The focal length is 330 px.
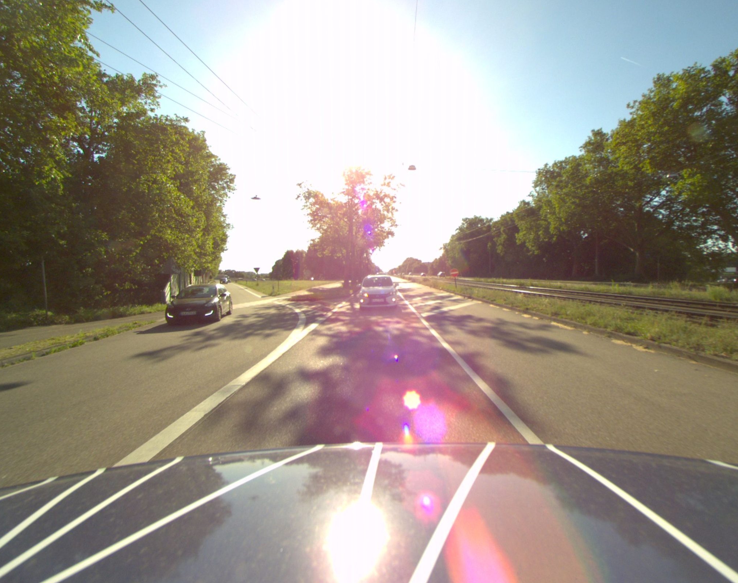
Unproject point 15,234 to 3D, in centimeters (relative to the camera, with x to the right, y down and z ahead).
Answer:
(-1378, -227, 1339)

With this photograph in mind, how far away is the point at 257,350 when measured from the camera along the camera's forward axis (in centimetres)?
782

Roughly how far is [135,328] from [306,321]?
6.07 meters

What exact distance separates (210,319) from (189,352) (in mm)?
4763

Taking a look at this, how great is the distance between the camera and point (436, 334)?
889cm

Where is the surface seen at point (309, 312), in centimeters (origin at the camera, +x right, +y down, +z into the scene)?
(-268, 95, 1548)

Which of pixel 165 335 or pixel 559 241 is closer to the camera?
pixel 165 335

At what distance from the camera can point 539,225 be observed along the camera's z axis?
50.8m

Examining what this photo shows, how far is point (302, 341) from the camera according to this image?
8.77 metres

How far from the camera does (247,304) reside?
74.5 feet

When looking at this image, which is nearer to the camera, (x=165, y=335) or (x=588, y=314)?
(x=588, y=314)

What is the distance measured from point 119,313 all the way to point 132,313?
2.05 ft

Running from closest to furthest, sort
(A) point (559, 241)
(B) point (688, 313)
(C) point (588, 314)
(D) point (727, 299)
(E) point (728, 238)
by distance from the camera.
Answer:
1. (C) point (588, 314)
2. (B) point (688, 313)
3. (D) point (727, 299)
4. (E) point (728, 238)
5. (A) point (559, 241)

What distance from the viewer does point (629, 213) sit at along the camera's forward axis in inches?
1349

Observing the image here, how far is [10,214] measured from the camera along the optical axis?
15292mm

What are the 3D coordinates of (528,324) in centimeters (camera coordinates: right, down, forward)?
(480, 98, 982)

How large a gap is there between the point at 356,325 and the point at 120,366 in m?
6.15

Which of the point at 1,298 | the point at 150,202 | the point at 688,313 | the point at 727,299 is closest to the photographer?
the point at 688,313

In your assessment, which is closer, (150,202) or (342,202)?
(150,202)

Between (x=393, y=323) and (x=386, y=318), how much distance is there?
53.6 inches

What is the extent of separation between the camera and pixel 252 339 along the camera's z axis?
9148 millimetres

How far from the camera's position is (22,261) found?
1422 centimetres

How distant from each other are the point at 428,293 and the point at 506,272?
178ft
